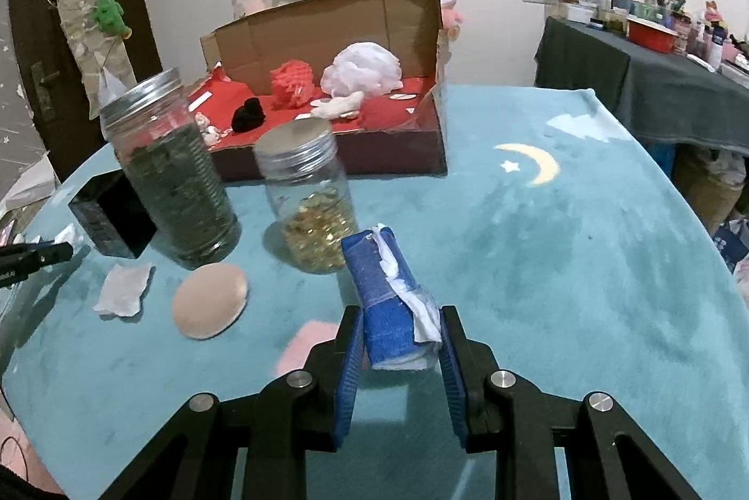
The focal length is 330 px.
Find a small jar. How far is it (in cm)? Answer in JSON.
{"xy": [308, 189], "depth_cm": 15.0}
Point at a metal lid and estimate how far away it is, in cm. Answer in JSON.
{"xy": [299, 146], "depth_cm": 13.7}
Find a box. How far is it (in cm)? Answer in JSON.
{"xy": [396, 17], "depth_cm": 37.0}
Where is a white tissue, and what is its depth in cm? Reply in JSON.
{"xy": [125, 286], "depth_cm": 17.4}
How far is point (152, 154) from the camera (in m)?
0.140
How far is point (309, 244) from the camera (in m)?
0.170
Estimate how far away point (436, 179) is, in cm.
24.1
